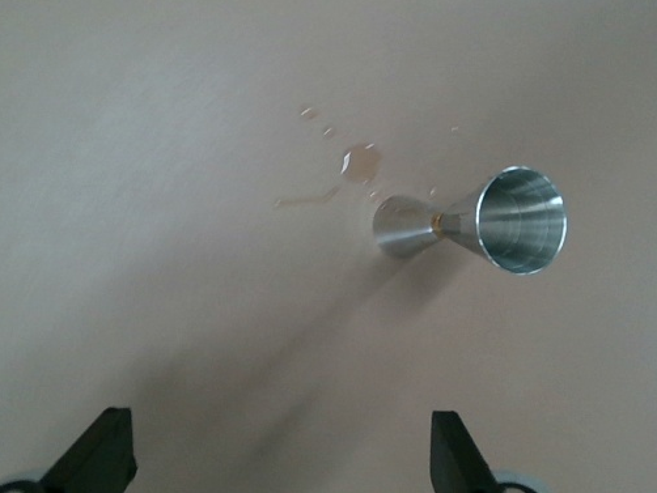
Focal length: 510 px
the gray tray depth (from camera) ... Gray tray not found
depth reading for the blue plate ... Not in the image
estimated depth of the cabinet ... No cabinet in this image
